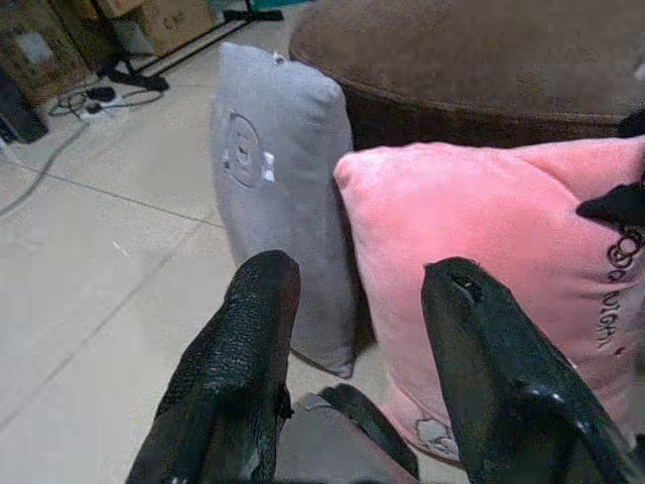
Range to the spot at (393, 94)?
[A] 10.3 cm
[B] 40.8 cm
[C] 5.2 cm
[D] 20.5 cm

B

distance from the spot at (622, 385) to the spot at (318, 226)?
[A] 7.0 cm
[B] 30.8 cm
[C] 14.7 cm
[D] 3.3 cm

B

What distance separates the spot at (529, 244) from the spot at (393, 94)?
[A] 19.9 cm
[B] 11.0 cm

A

From the camera's point of view, which is nearer: the spot at (218, 353) or the spot at (37, 189)?
[A] the spot at (37, 189)
[B] the spot at (218, 353)

B

